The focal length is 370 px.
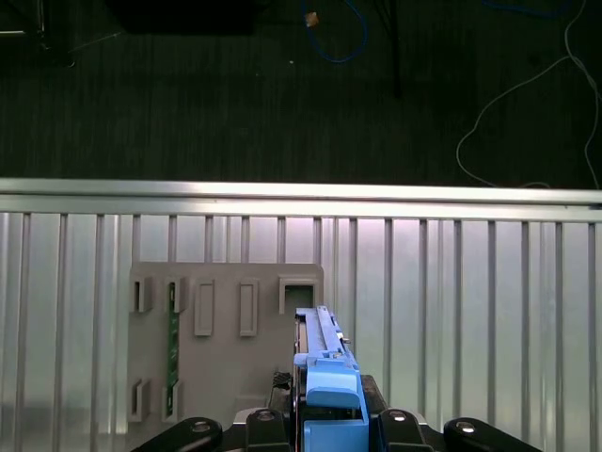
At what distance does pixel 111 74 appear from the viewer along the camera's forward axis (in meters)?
1.188

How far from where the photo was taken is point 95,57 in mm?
1187

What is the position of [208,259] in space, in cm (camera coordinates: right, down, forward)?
(-10.1, 3.1, 40.5)

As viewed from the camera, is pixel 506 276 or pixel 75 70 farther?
pixel 75 70

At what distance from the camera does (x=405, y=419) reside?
10.8cm

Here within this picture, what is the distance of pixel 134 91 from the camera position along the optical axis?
1.189 meters

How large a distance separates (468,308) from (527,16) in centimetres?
135.7

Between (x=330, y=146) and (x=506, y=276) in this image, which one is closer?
(x=506, y=276)

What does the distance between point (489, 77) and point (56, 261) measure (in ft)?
4.547

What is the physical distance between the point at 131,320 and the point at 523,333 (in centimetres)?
43.5

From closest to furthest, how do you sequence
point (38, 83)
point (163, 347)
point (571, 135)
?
point (163, 347) → point (38, 83) → point (571, 135)

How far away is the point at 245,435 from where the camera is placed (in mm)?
101

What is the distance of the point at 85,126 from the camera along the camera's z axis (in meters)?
1.184

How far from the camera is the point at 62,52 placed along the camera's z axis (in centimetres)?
118.6

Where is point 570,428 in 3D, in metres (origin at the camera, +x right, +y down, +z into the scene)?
(0.305, 0.224, 0.417)

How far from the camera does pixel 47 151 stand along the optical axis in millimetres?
1179

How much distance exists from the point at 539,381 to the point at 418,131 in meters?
0.978

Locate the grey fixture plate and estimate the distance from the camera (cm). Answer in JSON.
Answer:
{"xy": [227, 348], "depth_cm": 39.2}
